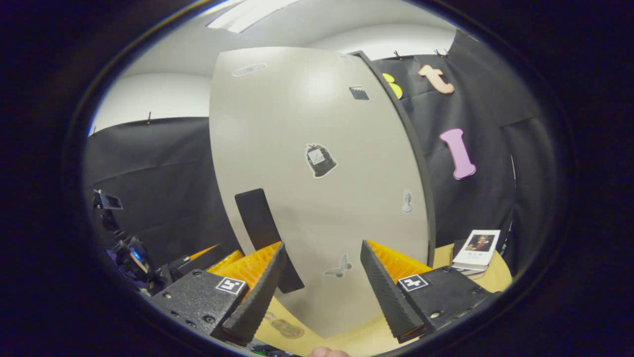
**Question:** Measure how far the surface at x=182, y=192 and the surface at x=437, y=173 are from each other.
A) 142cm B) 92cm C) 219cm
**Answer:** A) 142cm

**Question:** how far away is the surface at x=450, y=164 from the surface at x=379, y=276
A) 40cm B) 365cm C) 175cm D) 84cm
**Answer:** D) 84cm

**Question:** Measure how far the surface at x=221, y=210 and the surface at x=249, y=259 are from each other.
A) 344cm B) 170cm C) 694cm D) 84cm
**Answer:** D) 84cm

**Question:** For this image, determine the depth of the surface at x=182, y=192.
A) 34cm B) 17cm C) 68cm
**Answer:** C) 68cm

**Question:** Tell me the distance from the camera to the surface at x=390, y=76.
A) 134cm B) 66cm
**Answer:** B) 66cm

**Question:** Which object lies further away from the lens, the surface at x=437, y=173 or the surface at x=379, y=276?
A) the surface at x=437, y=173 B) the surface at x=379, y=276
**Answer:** A) the surface at x=437, y=173

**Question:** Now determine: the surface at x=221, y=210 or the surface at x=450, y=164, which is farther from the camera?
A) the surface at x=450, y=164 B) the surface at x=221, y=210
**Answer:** B) the surface at x=221, y=210

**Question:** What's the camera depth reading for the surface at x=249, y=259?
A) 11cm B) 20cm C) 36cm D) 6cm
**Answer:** A) 11cm

